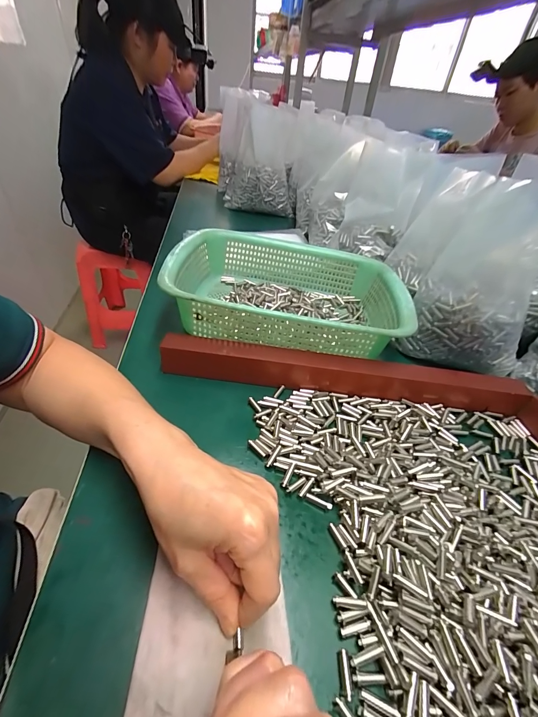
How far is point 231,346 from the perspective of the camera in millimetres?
351

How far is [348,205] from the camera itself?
553mm

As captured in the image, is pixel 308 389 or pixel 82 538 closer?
pixel 82 538

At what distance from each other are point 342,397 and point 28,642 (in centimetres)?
30.1

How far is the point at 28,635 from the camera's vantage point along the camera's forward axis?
18.0 cm

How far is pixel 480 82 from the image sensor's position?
1.140 meters

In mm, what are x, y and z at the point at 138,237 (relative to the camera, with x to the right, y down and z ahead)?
(-474, -439, 1158)

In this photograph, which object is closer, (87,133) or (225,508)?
(225,508)

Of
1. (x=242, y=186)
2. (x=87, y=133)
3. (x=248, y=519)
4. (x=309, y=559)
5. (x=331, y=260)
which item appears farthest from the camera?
(x=87, y=133)

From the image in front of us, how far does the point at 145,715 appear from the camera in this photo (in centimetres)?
16.1

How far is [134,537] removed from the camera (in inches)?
8.77

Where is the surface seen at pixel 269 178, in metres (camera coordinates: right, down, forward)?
(0.002, -0.444, 0.785)

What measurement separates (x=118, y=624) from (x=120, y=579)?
0.077 ft

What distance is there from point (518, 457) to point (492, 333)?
0.444ft

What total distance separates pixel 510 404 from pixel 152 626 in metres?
0.379

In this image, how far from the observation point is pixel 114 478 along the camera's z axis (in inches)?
9.93

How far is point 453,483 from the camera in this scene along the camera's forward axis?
271 mm

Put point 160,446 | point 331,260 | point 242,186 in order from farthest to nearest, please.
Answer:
point 242,186 → point 331,260 → point 160,446

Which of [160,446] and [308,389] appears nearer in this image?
[160,446]

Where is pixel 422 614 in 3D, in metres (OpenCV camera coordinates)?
(0.094, 0.158, 0.196)

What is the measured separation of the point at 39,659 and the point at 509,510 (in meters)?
0.343

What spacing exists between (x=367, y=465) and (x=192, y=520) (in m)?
0.164

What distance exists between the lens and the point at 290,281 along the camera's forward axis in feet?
1.716
